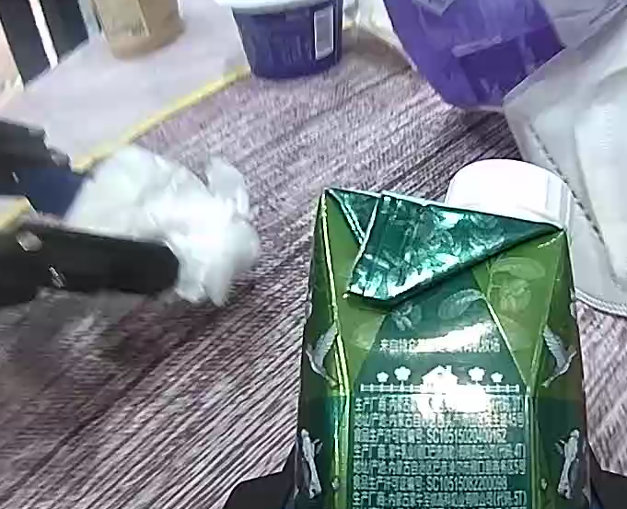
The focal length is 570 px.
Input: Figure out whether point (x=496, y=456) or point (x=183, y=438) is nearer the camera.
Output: point (x=496, y=456)
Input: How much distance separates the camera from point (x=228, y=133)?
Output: around 316 mm
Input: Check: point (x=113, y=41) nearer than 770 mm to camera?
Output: yep
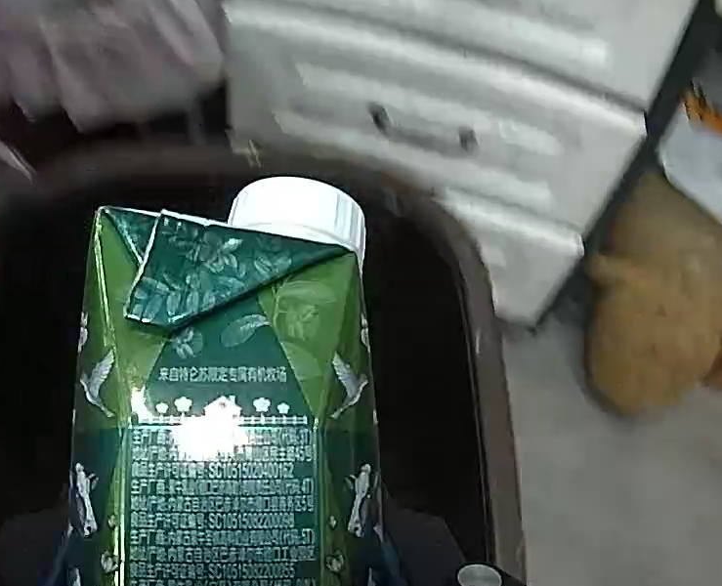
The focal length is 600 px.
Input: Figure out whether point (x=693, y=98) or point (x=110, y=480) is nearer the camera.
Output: point (x=110, y=480)
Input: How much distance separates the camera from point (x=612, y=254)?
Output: around 738 mm
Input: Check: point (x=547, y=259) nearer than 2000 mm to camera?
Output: yep
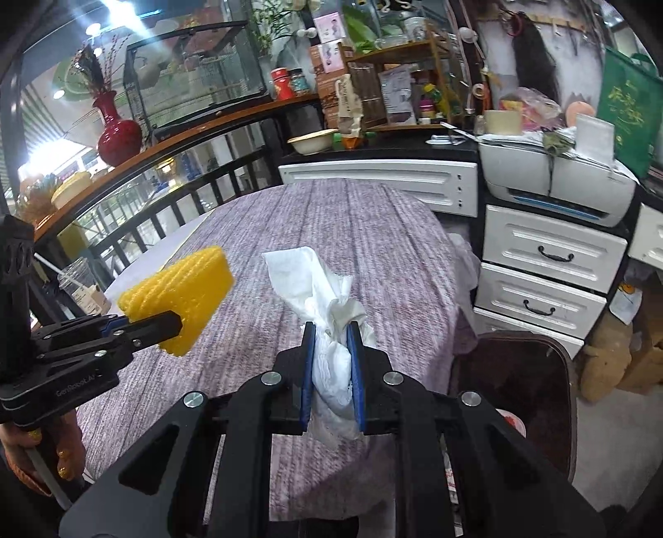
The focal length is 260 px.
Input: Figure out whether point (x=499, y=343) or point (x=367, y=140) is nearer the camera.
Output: point (x=499, y=343)
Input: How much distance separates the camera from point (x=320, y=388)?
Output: around 88 mm
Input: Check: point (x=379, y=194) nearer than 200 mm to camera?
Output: nope
